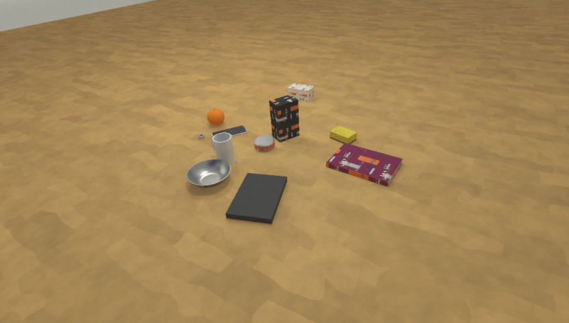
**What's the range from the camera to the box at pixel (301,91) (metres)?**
1.65 meters

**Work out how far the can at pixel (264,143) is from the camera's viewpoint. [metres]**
1.28 meters

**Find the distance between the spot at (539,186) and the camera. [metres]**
1.03 meters

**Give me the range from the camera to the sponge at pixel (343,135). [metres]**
1.29 meters

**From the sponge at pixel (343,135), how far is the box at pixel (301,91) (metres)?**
0.46 meters

